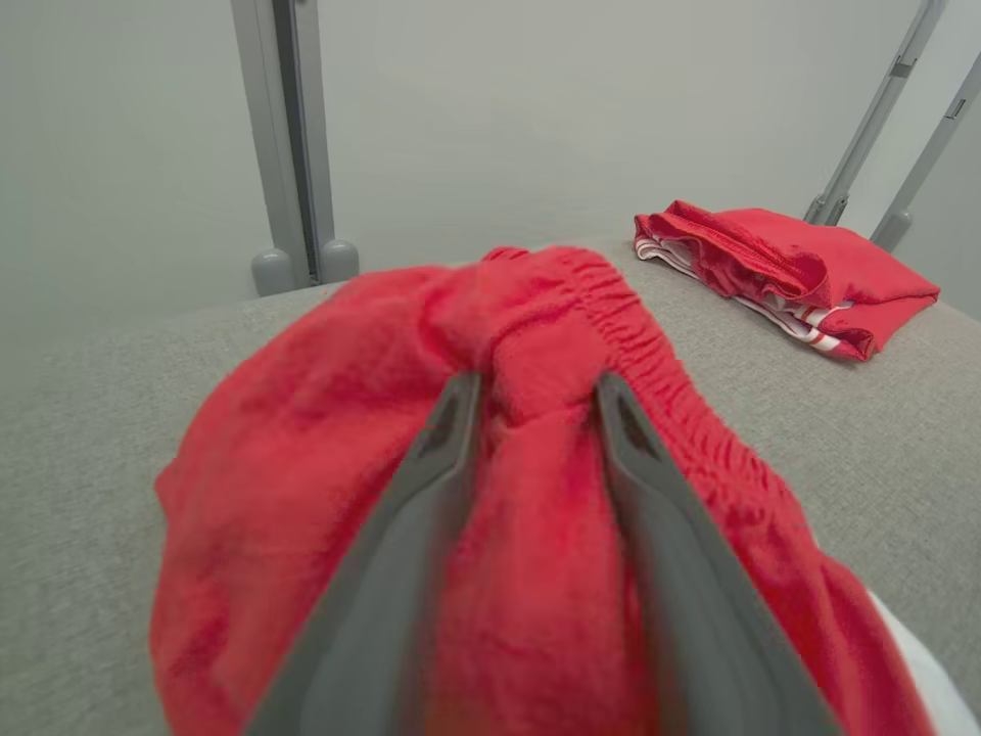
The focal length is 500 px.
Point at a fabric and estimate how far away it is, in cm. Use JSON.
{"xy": [798, 269], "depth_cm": 32.2}
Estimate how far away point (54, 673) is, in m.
0.125
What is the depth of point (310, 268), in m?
0.555
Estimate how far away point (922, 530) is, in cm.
21.8
